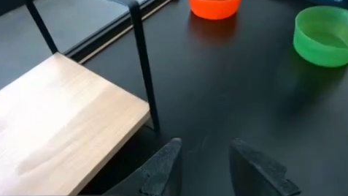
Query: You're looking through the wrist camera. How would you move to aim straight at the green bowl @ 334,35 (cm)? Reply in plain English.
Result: 26.6 centimetres right and 3.2 centimetres up should do it.
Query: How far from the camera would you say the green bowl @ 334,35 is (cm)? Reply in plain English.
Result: About 43.4 centimetres.
